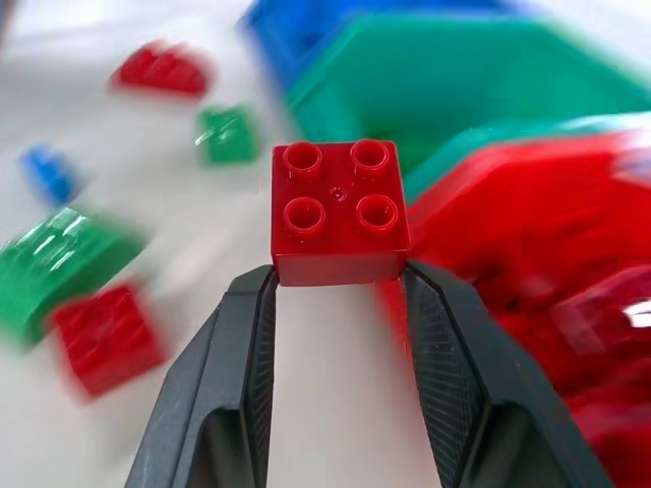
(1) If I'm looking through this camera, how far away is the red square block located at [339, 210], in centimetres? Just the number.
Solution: 9.6
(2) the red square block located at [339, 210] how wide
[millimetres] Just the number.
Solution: 32
